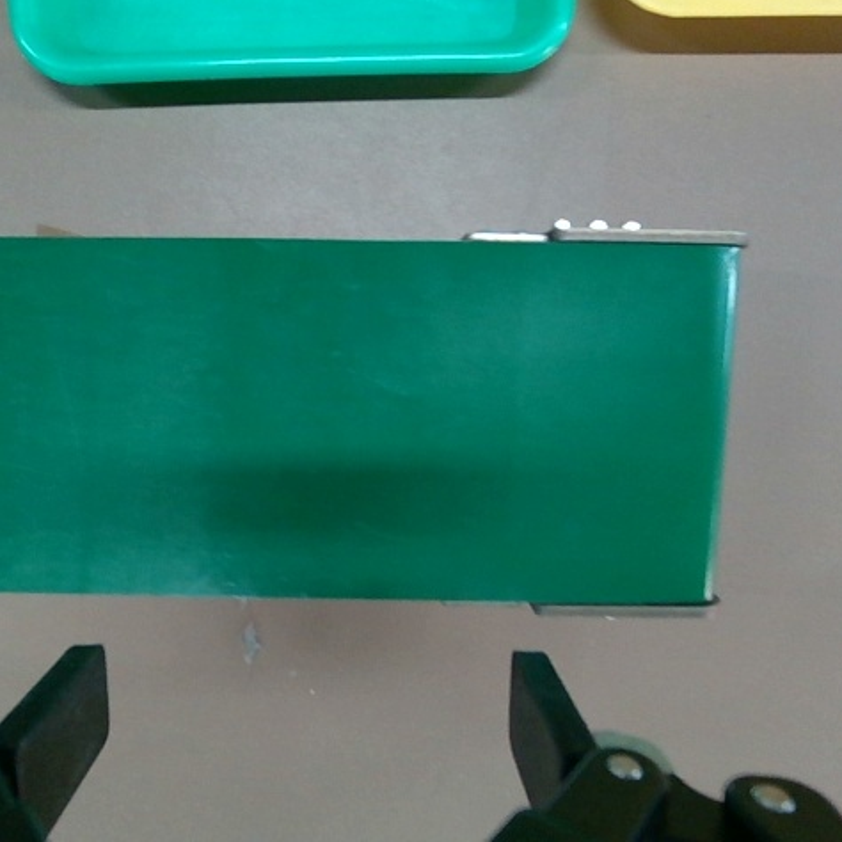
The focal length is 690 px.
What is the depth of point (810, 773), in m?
0.373
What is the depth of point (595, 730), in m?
0.372
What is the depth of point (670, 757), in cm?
37.3
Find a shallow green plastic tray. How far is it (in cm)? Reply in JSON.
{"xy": [80, 34], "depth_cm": 32.7}
